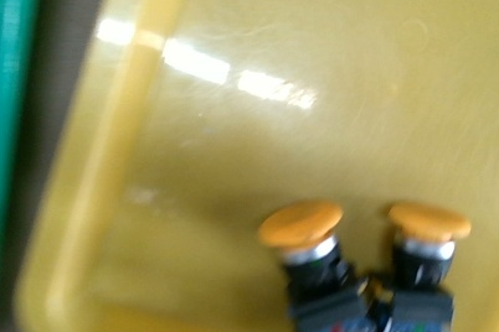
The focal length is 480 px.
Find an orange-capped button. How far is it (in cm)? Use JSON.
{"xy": [420, 222], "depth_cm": 23.1}
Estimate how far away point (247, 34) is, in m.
0.224
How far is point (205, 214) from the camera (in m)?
0.234
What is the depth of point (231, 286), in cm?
24.2
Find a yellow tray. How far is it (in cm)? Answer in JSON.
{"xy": [473, 52], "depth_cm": 24.5}
